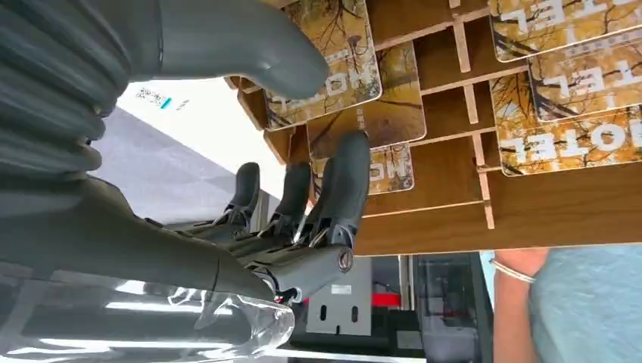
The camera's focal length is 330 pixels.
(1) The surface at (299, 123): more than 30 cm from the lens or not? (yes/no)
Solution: no
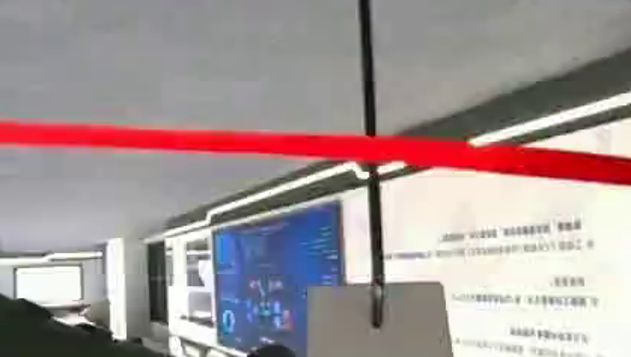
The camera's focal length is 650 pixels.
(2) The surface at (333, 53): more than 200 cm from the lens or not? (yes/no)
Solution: yes
